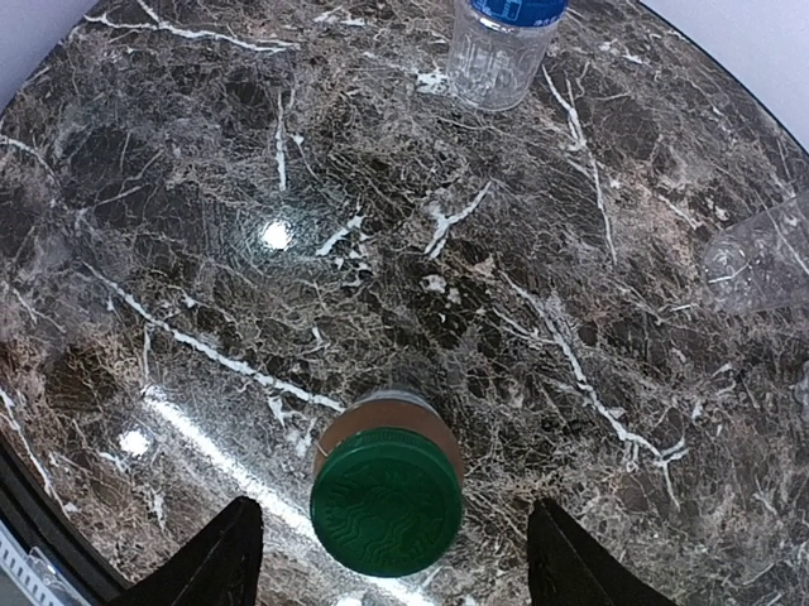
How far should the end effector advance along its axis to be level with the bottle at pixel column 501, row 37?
0.203m along the approach axis.

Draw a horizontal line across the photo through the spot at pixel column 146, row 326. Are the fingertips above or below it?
In the photo, the fingertips are below the spot at pixel column 146, row 326.

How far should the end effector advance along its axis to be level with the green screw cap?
0.006m along the approach axis.

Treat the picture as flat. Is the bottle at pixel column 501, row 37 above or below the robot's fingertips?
The bottle at pixel column 501, row 37 appears above the robot's fingertips in the picture.

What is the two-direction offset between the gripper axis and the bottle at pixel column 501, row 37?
Just 0.063m right and 0.136m up.

